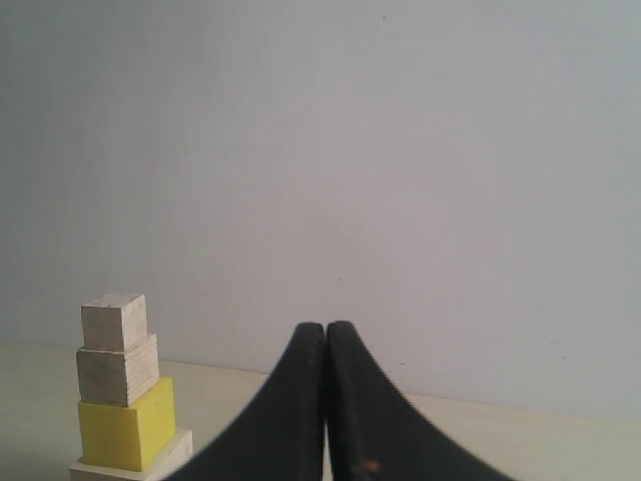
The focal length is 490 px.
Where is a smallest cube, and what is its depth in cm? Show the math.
Pixel: (114, 318)
Opposite edges: (114, 294), (114, 351)
Span in the image = 351 − 294 = 57 px
Physical span ≈ 4.9 cm
Distance from the camera = focal length × physical span ÷ span in the image = 490 × 4.9 ÷ 57 = 42.1 cm
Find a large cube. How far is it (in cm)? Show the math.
Pixel: (112, 378)
Opposite edges: (115, 351), (127, 406)
Span in the image = √((127 − 115)² + (406 − 351)²) = 56 px
Physical span ≈ 5.0 cm
Distance from the camera = focal length × physical span ÷ span in the image = 490 × 5.0 ÷ 56 = 43.8 cm
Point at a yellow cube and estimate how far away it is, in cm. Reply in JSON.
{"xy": [123, 438], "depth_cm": 43.8}
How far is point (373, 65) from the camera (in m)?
0.669
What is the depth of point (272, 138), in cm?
73.1
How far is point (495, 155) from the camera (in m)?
0.643
